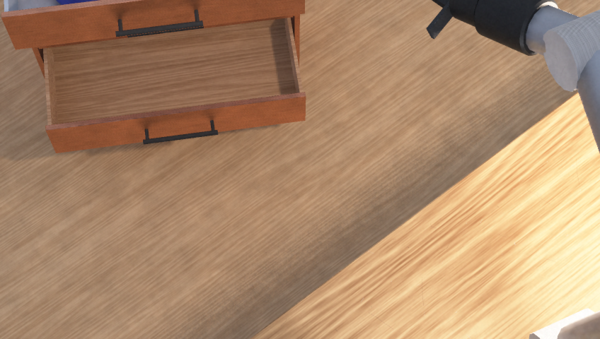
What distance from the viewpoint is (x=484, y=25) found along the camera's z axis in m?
1.33

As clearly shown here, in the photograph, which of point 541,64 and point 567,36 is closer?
point 567,36

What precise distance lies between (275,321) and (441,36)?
1.40 m

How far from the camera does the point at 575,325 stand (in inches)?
52.93

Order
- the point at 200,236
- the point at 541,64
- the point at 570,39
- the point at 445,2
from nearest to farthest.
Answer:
the point at 570,39 < the point at 445,2 < the point at 200,236 < the point at 541,64

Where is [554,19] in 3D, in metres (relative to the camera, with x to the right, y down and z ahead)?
(0.290, -0.171, 1.275)

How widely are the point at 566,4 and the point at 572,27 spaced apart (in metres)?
1.72

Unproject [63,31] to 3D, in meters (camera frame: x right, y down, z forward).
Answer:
(-0.457, -0.267, 2.159)

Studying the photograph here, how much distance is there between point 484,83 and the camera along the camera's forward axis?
279.4 cm

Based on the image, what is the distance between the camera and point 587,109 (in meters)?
1.22

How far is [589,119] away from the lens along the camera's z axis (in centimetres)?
121.6

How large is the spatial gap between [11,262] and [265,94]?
2.316ft

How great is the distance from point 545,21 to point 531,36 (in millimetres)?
24

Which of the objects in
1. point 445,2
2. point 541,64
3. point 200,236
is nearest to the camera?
point 445,2

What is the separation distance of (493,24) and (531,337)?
410 mm

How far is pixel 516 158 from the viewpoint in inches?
68.48

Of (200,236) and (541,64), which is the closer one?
(200,236)

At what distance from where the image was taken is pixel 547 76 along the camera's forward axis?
9.198 feet

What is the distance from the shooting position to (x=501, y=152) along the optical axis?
174.3 centimetres

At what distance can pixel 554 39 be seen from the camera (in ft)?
4.11

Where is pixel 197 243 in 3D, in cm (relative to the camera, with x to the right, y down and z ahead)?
(-23.9, 17.3, 261.3)

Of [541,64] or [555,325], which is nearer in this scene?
[555,325]

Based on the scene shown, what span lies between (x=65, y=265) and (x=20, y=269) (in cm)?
10.2
